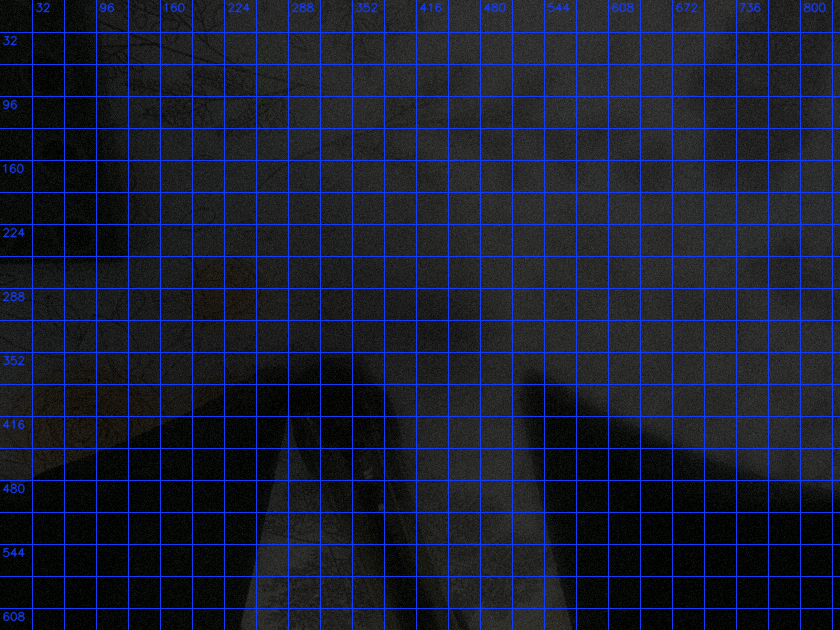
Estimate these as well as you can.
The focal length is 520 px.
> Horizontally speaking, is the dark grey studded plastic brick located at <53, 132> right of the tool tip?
No
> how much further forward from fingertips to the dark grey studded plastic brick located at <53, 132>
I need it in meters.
0.017 metres
